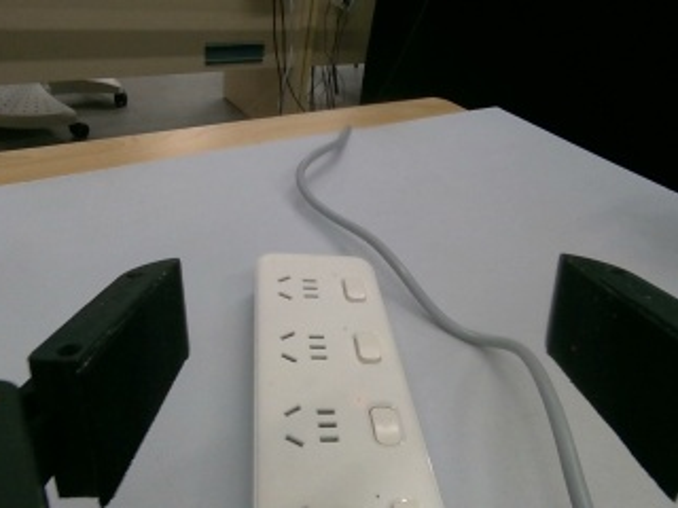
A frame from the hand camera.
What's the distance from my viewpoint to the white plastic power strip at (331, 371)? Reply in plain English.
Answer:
The depth is 8.4 inches.
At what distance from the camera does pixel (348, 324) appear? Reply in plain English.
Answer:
About 9.4 inches from the camera.
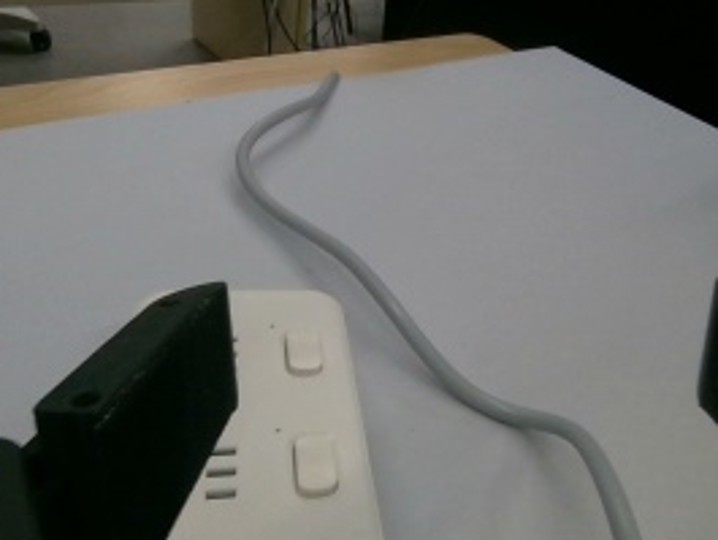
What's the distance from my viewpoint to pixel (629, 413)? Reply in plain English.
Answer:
The depth is 9.0 inches.
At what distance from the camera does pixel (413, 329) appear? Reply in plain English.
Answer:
About 9.0 inches from the camera.
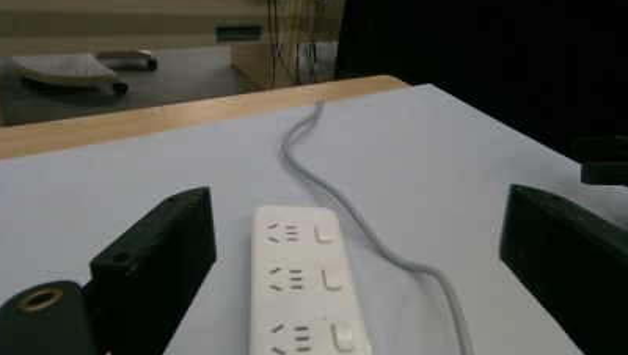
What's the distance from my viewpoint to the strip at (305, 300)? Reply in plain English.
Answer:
The depth is 8.7 inches.
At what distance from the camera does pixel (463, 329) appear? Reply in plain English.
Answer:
About 8.2 inches from the camera.
